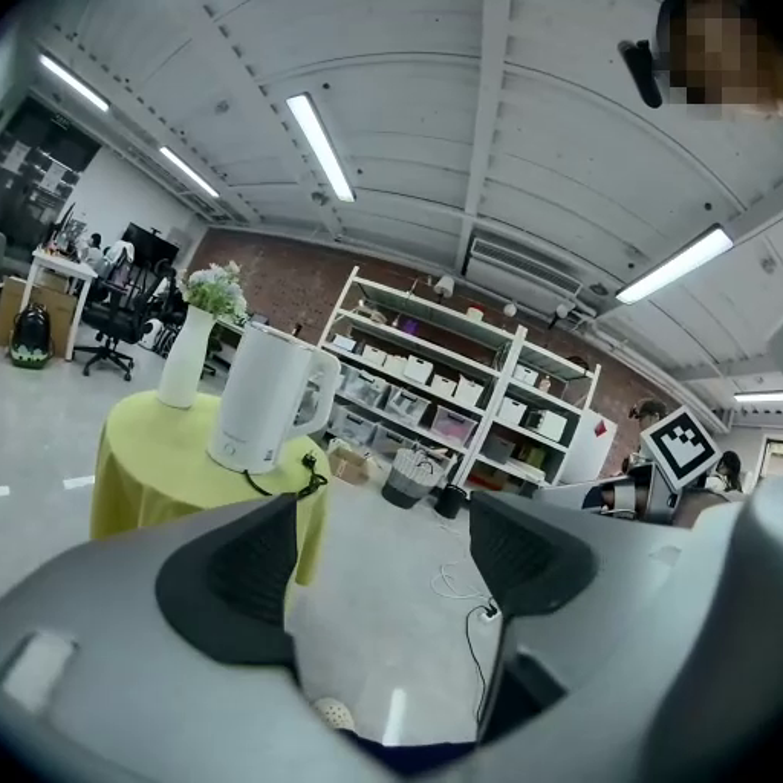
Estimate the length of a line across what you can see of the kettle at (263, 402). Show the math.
True span ≈ 18.5 cm
Edges: (225, 390), (326, 422)
Span in the image = √((326 - 225)² + (422 - 390)²) = 106 px
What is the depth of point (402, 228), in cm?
271.2
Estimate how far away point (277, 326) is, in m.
3.305
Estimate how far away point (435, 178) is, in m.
1.730
